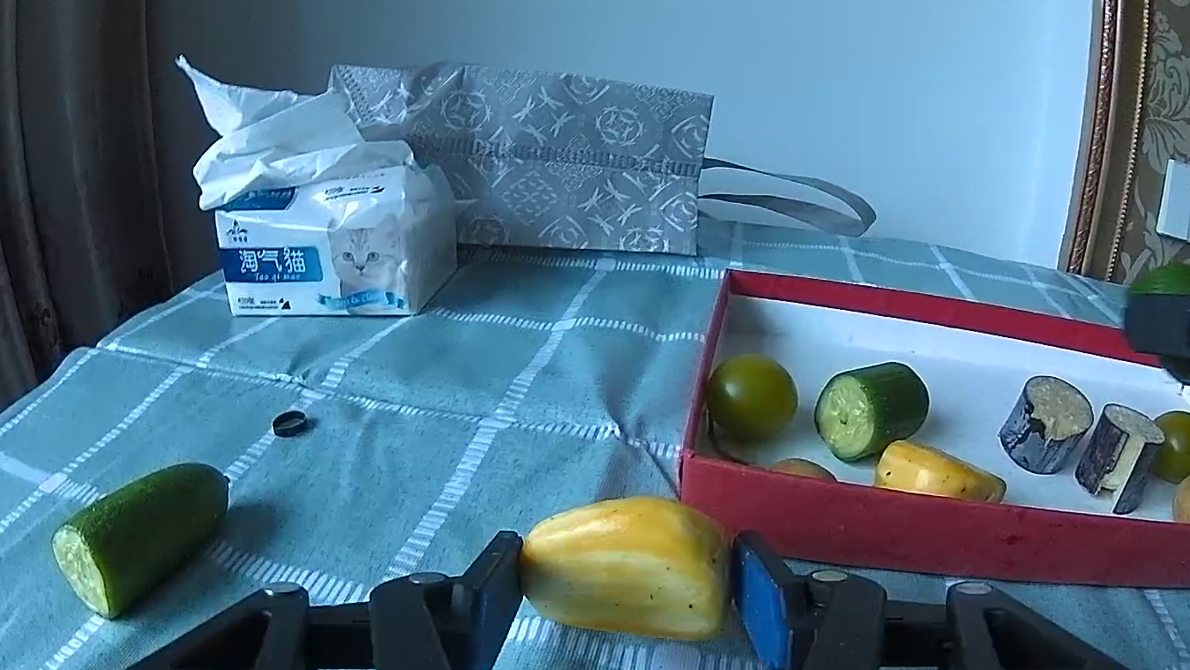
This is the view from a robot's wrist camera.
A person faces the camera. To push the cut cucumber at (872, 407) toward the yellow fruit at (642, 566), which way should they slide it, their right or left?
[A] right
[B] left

A

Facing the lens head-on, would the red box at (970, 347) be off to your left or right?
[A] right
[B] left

B

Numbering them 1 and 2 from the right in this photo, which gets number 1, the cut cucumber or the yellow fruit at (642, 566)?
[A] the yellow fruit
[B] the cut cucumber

B

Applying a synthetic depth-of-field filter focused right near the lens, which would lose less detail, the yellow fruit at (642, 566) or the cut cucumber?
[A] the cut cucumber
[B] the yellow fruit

B

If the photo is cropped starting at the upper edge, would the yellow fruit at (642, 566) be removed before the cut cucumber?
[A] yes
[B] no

B

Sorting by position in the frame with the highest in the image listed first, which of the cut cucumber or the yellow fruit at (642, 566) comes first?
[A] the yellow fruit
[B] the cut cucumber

B

